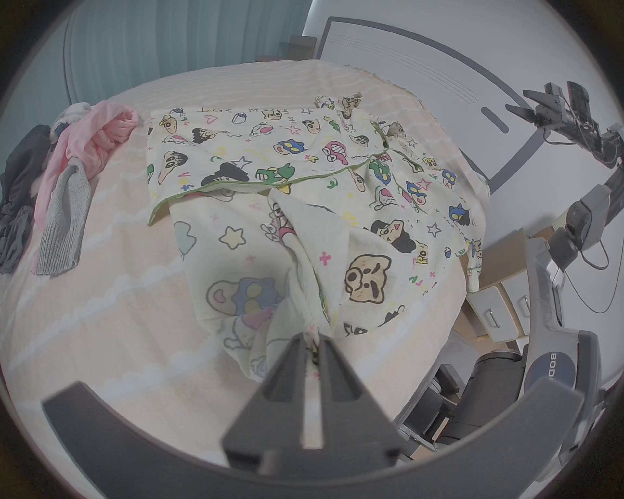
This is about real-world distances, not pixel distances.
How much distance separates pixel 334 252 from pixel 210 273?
98 mm

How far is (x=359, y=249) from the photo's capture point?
120 mm

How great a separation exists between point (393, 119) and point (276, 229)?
21.96 inches

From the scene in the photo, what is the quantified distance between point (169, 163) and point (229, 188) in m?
0.085

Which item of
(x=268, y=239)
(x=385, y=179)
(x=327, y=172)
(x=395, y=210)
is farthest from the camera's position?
(x=385, y=179)

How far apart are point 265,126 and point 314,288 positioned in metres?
0.290

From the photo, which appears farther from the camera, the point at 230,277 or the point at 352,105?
the point at 352,105

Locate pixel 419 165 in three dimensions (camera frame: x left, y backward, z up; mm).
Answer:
(-202, -262, 157)

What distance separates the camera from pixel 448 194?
9.56 inches

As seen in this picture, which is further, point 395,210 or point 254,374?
point 395,210

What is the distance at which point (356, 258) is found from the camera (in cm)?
12.0

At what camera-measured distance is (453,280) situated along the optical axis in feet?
0.632

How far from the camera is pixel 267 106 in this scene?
308 millimetres

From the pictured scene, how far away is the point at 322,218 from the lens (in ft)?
0.399

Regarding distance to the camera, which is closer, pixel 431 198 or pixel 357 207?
pixel 357 207

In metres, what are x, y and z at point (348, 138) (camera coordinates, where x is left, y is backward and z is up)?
(-0.071, -0.286, 0.214)

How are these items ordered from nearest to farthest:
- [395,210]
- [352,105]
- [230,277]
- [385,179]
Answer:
[230,277] → [395,210] → [385,179] → [352,105]

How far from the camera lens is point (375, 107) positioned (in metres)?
0.439

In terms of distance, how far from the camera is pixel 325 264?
4.19 inches

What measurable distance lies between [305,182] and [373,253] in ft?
0.384

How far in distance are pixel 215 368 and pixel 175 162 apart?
20.3 centimetres

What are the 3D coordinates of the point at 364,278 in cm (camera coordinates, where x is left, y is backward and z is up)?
(-3.9, -11.9, -2.1)

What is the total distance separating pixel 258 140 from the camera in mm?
215
